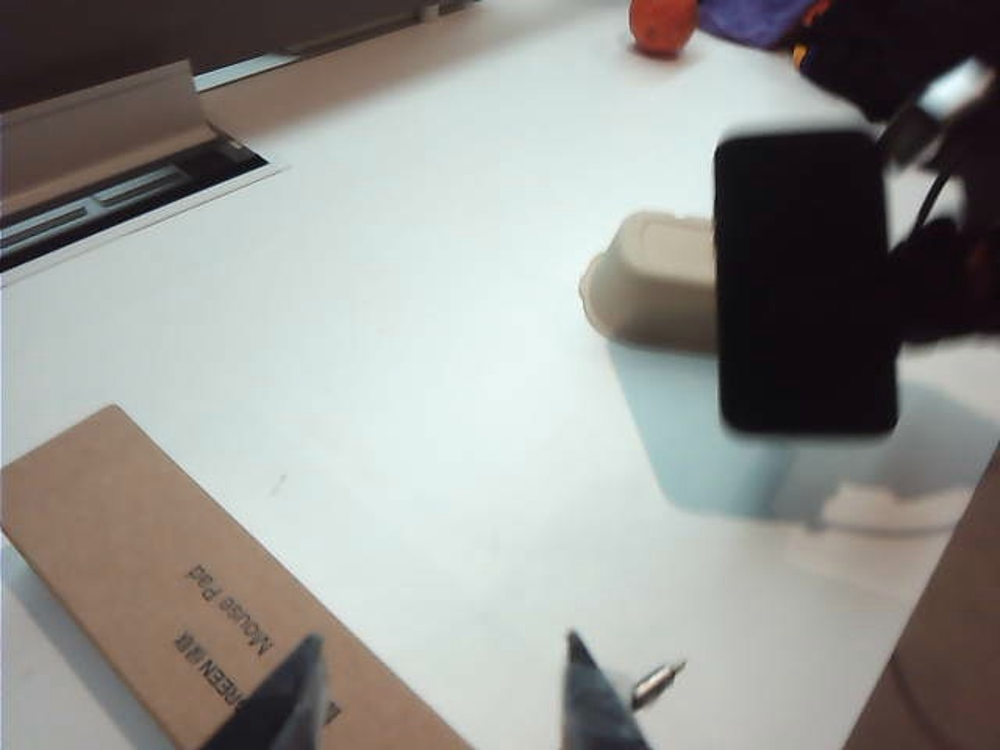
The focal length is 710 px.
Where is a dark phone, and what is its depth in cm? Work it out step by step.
Location: (807, 328)
Opposite edges: (802, 134), (810, 432)
Apparent size = √((810 − 802)² + (432 − 134)²) = 298 px
Actual size ≈ 15.1 cm
Distance = focal length × actual size ÷ apparent size = 710 × 15.1 ÷ 298 = 36.0 cm
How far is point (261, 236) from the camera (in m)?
0.55
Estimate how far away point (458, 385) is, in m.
0.46
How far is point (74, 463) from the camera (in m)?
0.32
